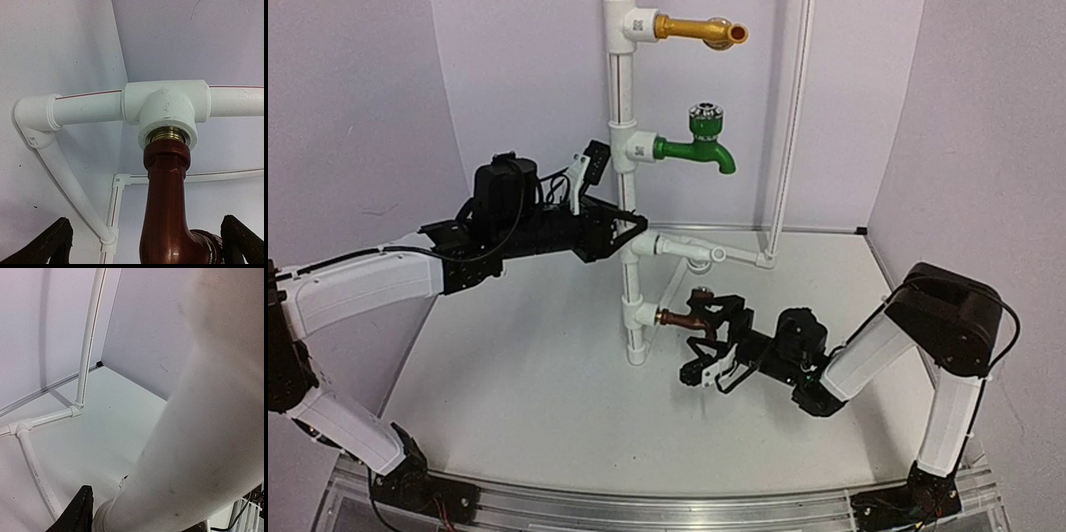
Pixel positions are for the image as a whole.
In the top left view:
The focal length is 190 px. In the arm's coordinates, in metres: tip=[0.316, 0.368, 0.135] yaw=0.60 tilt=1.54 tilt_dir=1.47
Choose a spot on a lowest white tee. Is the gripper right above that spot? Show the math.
Lowest white tee: pixel (167, 112)
Going straight down, the gripper lands at: (150, 226)
Offset right in the image ≈ -0.009 m (as if seen from straight overhead; perspective puts the point's pixel right of the landing spot)
Offset up in the image ≈ 0.064 m
Image right, in the arm's axes = (cos(yaw), sin(yaw)) = (cos(0.60), sin(0.60)) = (0.825, 0.565)
Image up, in the arm's axes = (-sin(yaw), cos(yaw)) = (-0.565, 0.825)
Move = offset right × image right + offset up × image up = -0.009 × (0.825, 0.565) + 0.064 × (-0.565, 0.825) = (-0.044, 0.048) m
Target = tip + move = (0.316, 0.368) + (-0.044, 0.048) = (0.272, 0.416) m
Distance to move = √((-0.044)² + 0.048²) = 0.065 m
Lined up (within 0.02 m)? 0.065 ≥ 0.02, so no
